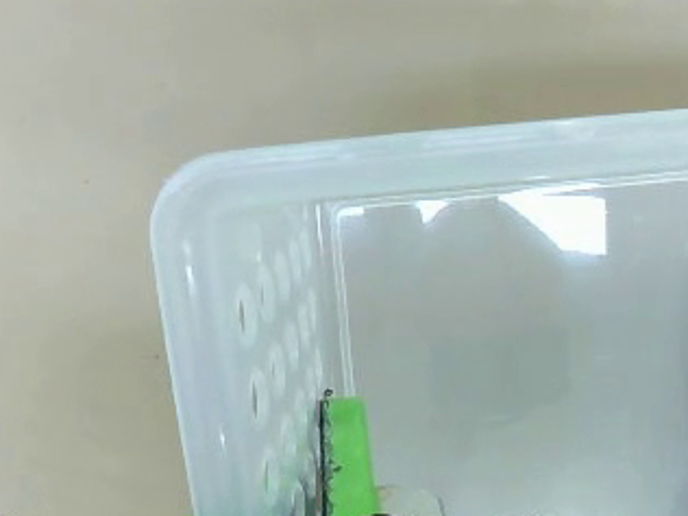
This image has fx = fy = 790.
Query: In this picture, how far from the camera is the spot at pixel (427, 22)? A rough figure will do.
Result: around 8 in
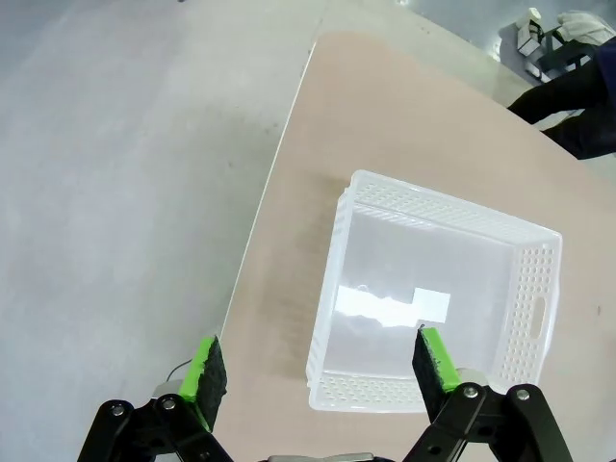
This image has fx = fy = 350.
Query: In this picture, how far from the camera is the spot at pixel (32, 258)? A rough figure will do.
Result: around 36 in
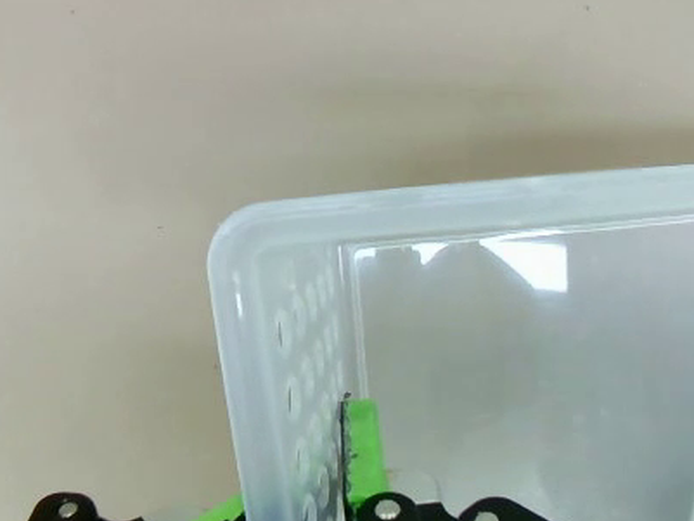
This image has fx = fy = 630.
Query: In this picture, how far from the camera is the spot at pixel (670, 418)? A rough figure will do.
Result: around 8 in
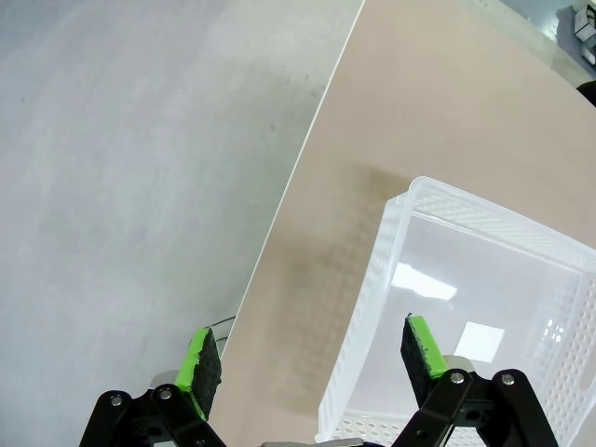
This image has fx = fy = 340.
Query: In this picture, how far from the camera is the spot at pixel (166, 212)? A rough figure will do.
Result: around 31 in
